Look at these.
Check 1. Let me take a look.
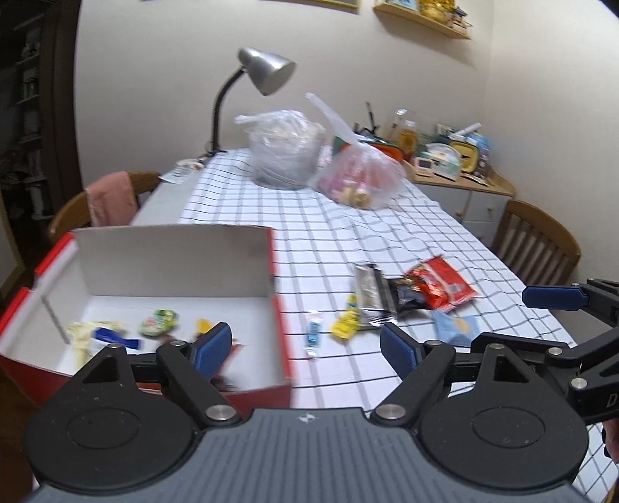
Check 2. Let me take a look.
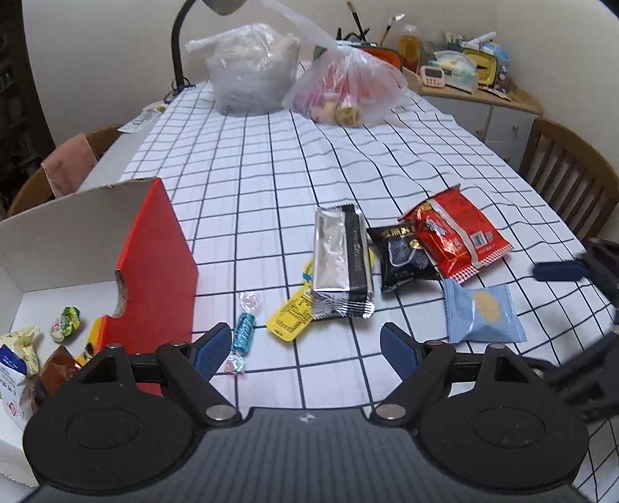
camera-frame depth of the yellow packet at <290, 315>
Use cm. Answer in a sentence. The yellow packet at <290, 315> has a depth from the camera of 22.0 cm.
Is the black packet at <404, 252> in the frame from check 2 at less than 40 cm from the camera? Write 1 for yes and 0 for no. 1
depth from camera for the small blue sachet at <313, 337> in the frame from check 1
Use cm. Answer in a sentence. The camera's distance to the small blue sachet at <313, 337> in the frame from check 1 comes out to 33.2 cm.
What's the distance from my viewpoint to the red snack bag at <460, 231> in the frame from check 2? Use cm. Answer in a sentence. The red snack bag at <460, 231> in the frame from check 2 has a depth from the camera of 26.0 cm.
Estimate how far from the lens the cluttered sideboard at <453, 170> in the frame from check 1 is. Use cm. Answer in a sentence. The camera is separated from the cluttered sideboard at <453, 170> in the frame from check 1 by 96.5 cm.
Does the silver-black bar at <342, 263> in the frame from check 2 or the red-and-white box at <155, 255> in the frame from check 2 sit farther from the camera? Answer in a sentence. Of the pair the silver-black bar at <342, 263> in the frame from check 2 and the red-and-white box at <155, 255> in the frame from check 2, the one farther out is the silver-black bar.
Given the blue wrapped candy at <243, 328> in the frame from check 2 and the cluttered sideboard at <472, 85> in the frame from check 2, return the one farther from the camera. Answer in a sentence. Out of the blue wrapped candy at <243, 328> in the frame from check 2 and the cluttered sideboard at <472, 85> in the frame from check 2, the one further from the camera is the cluttered sideboard.
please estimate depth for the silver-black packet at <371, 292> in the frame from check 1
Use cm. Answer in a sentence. Looking through the camera, the silver-black packet at <371, 292> in the frame from check 1 is about 37.4 cm away.
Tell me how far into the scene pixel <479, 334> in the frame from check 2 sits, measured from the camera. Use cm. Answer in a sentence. Looking through the camera, pixel <479, 334> in the frame from check 2 is about 19.9 cm away.
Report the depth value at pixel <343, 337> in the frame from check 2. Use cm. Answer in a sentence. The camera is separated from pixel <343, 337> in the frame from check 2 by 21.8 cm.
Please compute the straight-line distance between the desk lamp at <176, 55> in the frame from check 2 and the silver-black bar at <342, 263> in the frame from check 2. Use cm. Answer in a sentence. From the desk lamp at <176, 55> in the frame from check 2 to the silver-black bar at <342, 263> in the frame from check 2 it is 78.1 cm.
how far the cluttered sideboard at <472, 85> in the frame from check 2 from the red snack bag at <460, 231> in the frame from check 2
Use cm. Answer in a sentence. The cluttered sideboard at <472, 85> in the frame from check 2 and the red snack bag at <460, 231> in the frame from check 2 sit about 75.5 cm from each other.
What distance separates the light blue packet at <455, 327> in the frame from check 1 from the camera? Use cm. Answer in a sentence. From where the picture was taken, the light blue packet at <455, 327> in the frame from check 1 is about 34.1 cm away.
